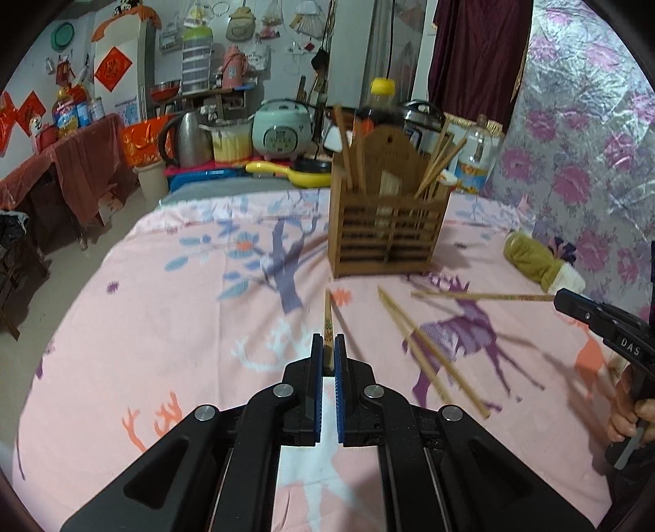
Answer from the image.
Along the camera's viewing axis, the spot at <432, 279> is 348 millimeters out.
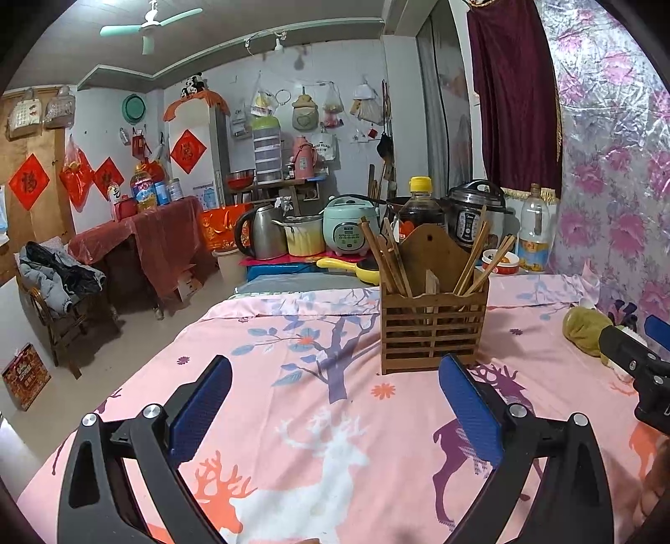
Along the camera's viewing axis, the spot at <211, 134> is 1843 millimeters out.
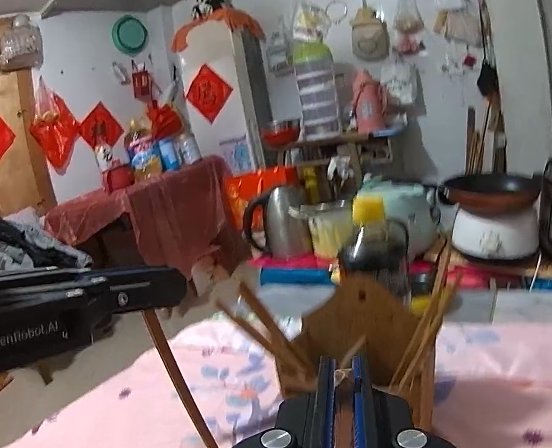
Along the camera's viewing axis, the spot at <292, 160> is 2452 millimeters out.
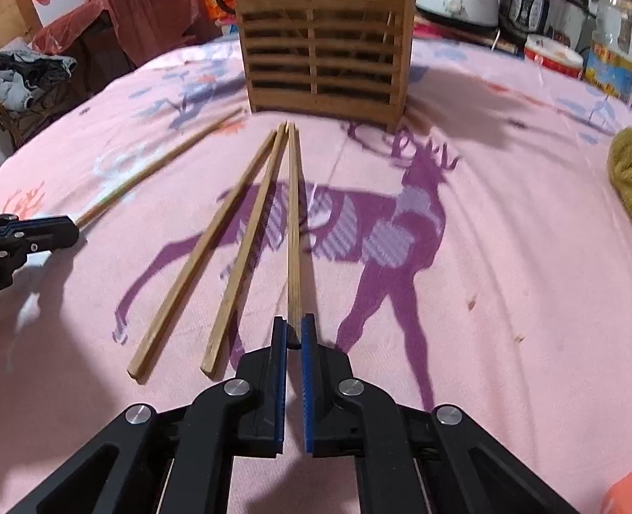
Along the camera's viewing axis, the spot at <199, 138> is 248 millimeters out.
